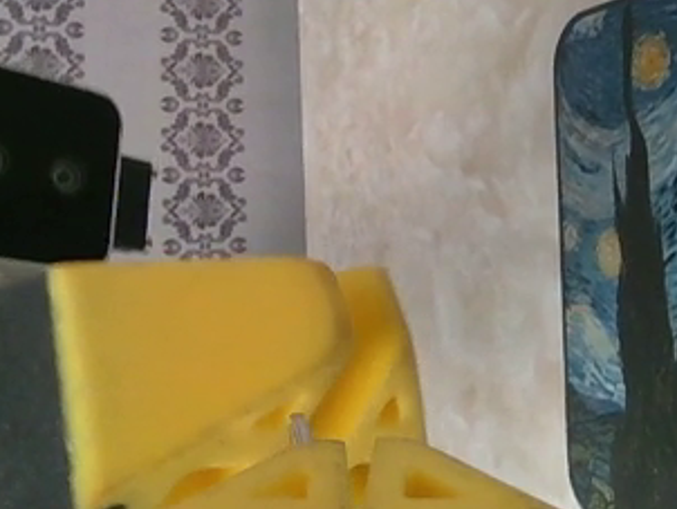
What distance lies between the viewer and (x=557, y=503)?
37.9cm

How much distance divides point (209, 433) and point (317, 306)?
0.02m

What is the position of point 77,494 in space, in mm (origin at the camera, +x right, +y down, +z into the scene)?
(-31, 28, 109)

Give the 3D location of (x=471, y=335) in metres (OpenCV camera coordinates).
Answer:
(0.066, 0.039, 0.444)

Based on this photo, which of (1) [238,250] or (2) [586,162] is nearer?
(2) [586,162]

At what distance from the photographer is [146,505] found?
4.34 inches

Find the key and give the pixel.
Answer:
[303,433]

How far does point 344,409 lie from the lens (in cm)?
12.5

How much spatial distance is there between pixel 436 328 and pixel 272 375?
37.7 centimetres

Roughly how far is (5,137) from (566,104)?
0.14m

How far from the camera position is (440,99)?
0.46 meters

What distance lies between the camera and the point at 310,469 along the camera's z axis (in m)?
0.09

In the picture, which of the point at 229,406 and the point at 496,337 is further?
the point at 496,337

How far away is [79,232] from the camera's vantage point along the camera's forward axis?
0.20 meters

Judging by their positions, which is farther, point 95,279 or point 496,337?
point 496,337

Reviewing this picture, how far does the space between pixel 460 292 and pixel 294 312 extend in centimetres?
34.6

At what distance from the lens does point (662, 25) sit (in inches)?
7.32

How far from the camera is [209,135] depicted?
74.5cm
